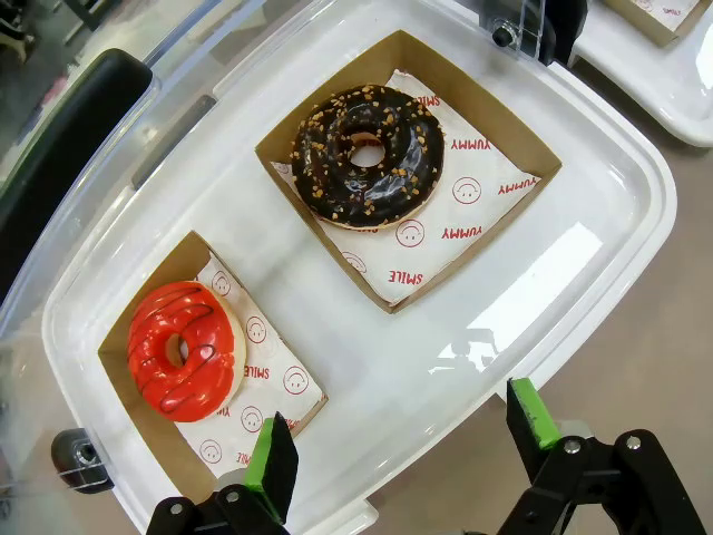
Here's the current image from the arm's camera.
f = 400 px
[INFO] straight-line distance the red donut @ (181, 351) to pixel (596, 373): 270 millimetres.
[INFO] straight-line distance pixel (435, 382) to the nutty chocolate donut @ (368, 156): 145 millimetres.
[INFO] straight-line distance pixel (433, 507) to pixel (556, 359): 123 millimetres.
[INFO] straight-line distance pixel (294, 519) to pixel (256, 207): 213 millimetres.
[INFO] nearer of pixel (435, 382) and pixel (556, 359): Pixel (556, 359).
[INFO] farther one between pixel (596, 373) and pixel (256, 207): Pixel (256, 207).
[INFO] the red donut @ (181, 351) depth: 251 millimetres.
